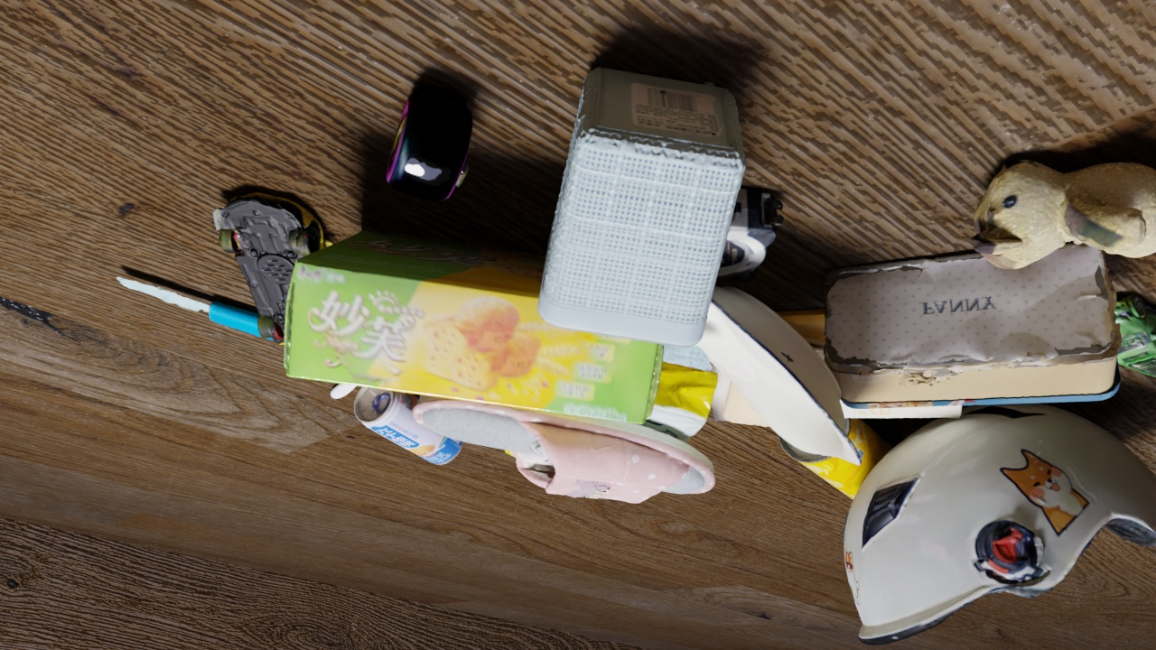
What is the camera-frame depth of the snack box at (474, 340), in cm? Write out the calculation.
Opposite edges: (287, 299), (663, 352)
Physical size across the view ≈ 24.3 cm
Apparent size = √((663 − 287)² + (352 − 299)²) = 380 px
Focal length ≈ 830 px
Depth = focal length × physical size / apparent size = 830 × 24.3 / 380 = 53.1 cm
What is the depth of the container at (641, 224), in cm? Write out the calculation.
Opposite edges: (669, 78), (616, 337)
Physical size across the view ≈ 13.7 cm
Apparent size = √((669 − 616)² + (337 − 78)²) = 264 px
Depth = focal length × physical size / apparent size = 830 × 13.7 / 264 = 43.1 cm
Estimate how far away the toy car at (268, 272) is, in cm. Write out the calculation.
Opposite edges: (223, 207), (282, 339)
Physical size across the view ≈ 10.7 cm
Apparent size = √((282 − 223)² + (339 − 207)²) = 145 px
Depth = focal length × physical size / apparent size = 830 × 10.7 / 145 = 61.2 cm
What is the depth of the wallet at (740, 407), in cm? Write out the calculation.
Opposite edges: (714, 401), (825, 364)
Physical size across the view ≈ 9.5 cm
Apparent size = √((825 − 714)² + (401 − 364)²) = 117 px
Depth = focal length × physical size / apparent size = 830 × 9.5 / 117 = 67.4 cm
